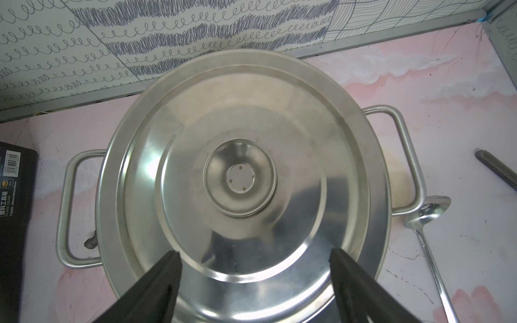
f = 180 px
Input: What forward distance along the tool axis separates the fingertips from the steel lid?
Output: 0.068 meters.
Input: For alignment with the spoon, what lateral step should the arm take?
Output: Right: 0.285 meters.
Input: From the jaws, how far left or right is the steel lid?
Output: Left: 0.008 meters.
Input: How far does the arm still need to advance before the fingertips are even with the spoon?
Output: 0.160 meters.
Input: Find how much the steel lid is above or below the end effector axis, per the wrist camera.
Output: Up: 0.005 meters.
